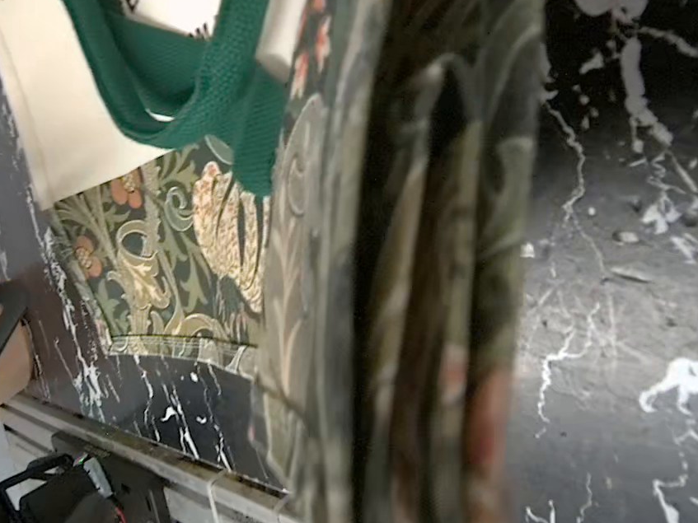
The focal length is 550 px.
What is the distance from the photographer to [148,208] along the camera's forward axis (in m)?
0.30

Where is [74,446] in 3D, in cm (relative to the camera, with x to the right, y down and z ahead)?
(-25.3, 15.7, 48.8)

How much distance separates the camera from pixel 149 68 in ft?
0.82

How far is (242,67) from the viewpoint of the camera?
21.1cm

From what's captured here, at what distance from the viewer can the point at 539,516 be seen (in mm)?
208

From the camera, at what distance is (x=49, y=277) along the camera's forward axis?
45.3 cm

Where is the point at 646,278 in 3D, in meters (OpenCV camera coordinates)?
(0.077, 0.003, 0.164)

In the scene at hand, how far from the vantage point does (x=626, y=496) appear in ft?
0.61

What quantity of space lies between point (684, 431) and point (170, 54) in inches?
9.10

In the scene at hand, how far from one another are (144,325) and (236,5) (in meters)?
0.21

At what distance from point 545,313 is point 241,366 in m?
0.17

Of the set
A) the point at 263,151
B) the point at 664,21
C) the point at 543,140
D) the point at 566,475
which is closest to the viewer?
the point at 664,21

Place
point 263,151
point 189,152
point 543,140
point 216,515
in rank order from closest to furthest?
point 543,140, point 263,151, point 189,152, point 216,515

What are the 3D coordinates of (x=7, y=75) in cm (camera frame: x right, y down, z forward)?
(-23.2, -11.7, 33.3)

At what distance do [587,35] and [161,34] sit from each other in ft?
0.61

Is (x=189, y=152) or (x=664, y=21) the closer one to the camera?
(x=664, y=21)

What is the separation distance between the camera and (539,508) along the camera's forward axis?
20.7cm

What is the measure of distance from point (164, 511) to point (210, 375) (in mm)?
149

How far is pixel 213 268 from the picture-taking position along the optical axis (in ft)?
0.93

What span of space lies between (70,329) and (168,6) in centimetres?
30.7

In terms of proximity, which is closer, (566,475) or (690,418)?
(690,418)

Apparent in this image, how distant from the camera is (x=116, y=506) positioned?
1.433 feet

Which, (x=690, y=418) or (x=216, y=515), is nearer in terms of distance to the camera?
(x=690, y=418)
